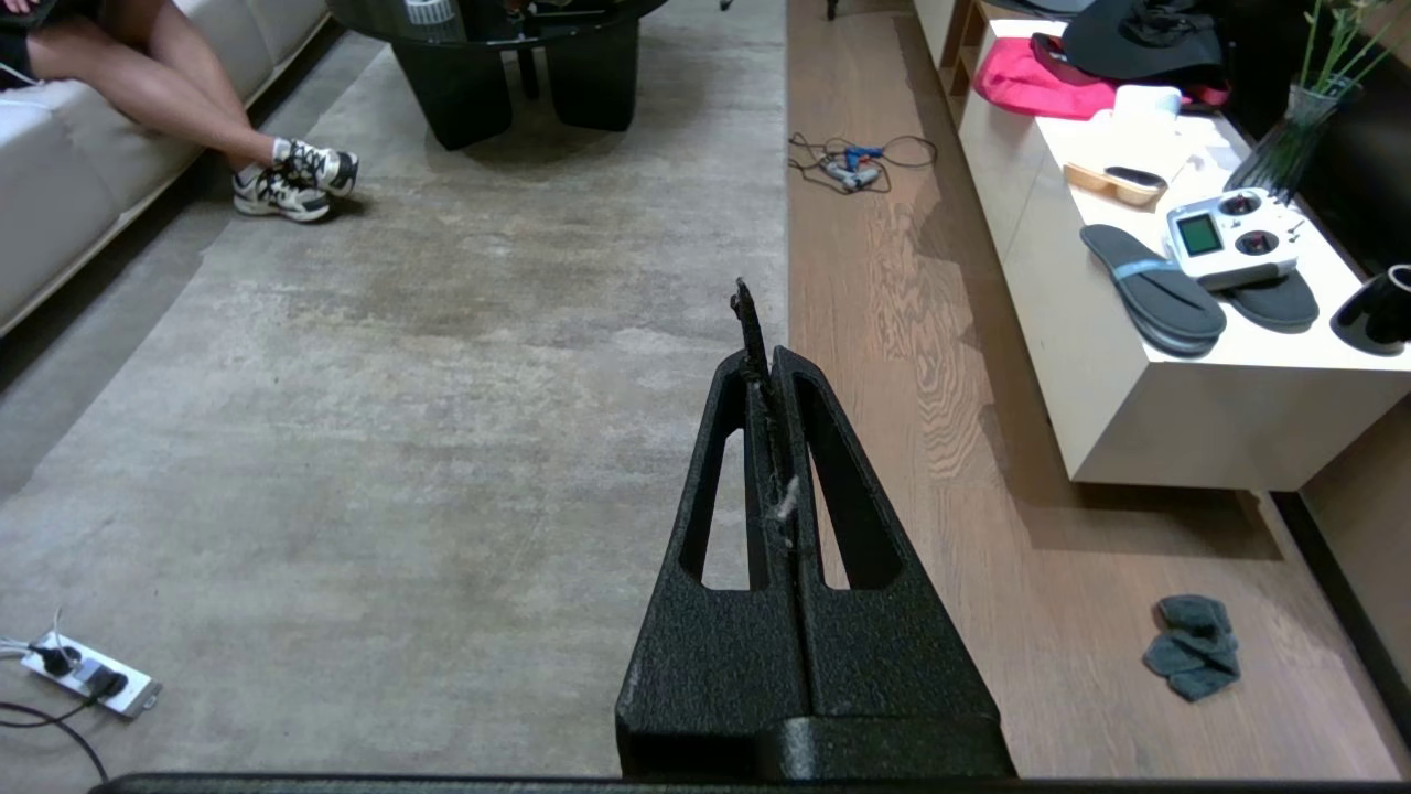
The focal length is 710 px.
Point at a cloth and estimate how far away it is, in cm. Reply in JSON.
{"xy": [1193, 660], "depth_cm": 108.5}
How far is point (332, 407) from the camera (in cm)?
144.4
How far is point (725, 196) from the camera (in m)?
1.917
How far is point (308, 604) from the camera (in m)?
1.171
